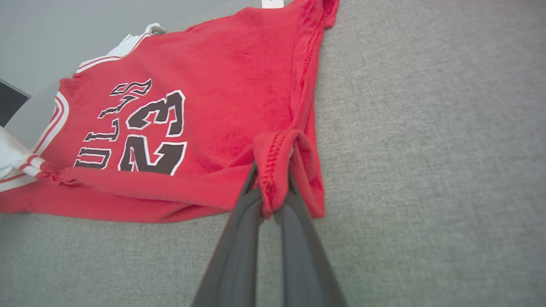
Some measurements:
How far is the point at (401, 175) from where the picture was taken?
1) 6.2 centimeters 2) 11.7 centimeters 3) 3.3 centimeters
2) 11.7 centimeters
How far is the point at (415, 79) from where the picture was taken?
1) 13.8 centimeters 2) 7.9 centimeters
1) 13.8 centimeters
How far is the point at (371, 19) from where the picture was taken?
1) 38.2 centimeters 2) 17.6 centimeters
2) 17.6 centimeters
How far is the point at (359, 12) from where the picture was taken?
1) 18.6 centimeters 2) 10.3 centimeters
1) 18.6 centimeters
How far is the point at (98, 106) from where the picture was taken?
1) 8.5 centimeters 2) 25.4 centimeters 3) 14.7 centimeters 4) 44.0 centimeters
2) 25.4 centimeters
